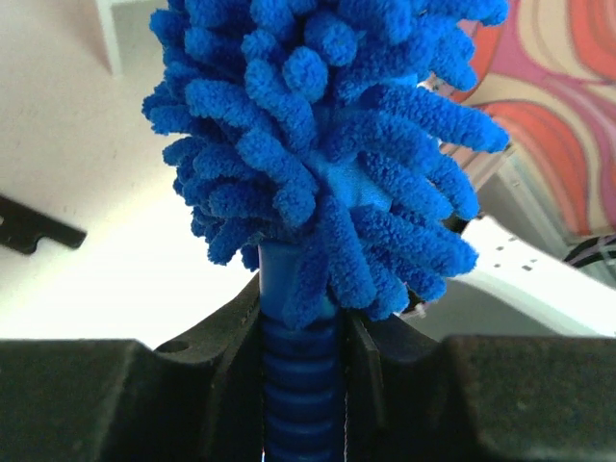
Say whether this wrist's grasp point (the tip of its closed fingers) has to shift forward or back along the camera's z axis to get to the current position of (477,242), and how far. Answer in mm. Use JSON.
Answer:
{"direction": "forward", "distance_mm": 221}

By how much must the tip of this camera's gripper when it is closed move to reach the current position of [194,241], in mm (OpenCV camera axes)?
(-128, -6, 284)

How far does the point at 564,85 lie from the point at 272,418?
60.8cm

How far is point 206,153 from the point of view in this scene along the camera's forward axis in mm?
91

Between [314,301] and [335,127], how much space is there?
4.1cm

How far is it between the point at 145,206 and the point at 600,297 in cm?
45.6

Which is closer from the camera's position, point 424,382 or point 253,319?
point 424,382

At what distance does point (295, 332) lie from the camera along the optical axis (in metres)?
0.095

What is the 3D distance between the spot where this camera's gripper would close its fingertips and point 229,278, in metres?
0.308

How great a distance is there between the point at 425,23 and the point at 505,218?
2.019 ft

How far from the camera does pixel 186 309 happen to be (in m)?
0.420

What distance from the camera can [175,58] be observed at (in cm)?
9.3

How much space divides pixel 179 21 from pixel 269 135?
3.8cm

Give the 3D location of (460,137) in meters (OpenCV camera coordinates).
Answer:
(0.033, -0.020, 0.082)

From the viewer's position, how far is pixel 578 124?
1.768ft

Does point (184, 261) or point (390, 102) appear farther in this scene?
point (184, 261)

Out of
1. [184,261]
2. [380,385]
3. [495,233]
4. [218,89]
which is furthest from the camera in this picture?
[184,261]

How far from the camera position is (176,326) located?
0.414m

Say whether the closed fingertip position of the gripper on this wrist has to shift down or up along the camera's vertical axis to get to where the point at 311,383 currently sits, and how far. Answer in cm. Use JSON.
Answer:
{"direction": "down", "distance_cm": 2.1}

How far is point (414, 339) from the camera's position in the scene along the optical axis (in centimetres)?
8.0

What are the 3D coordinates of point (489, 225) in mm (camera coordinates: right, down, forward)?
(182, -5, 377)

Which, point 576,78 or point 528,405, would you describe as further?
point 576,78

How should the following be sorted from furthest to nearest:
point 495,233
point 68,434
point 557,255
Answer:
point 557,255 → point 495,233 → point 68,434

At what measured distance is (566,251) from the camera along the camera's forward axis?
25.92 inches

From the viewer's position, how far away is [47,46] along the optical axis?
40.1 centimetres

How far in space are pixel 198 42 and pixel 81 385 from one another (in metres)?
0.077

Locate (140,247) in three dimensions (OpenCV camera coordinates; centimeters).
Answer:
(-18.3, 1.9, 41.1)
